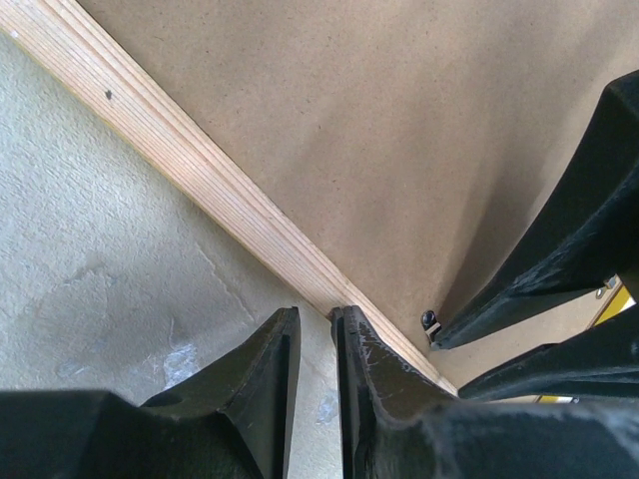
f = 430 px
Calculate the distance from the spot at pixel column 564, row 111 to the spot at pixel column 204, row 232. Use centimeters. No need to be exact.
I get 17 cm.

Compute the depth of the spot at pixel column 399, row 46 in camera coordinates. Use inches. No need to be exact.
The camera is 6 in from the spot at pixel column 399, row 46.

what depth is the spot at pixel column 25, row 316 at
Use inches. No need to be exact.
Around 5 in.

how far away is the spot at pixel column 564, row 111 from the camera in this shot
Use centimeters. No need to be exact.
Roughly 20 cm from the viewpoint.

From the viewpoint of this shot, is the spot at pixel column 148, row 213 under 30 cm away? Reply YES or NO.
YES

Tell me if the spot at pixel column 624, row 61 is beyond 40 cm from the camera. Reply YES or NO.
NO

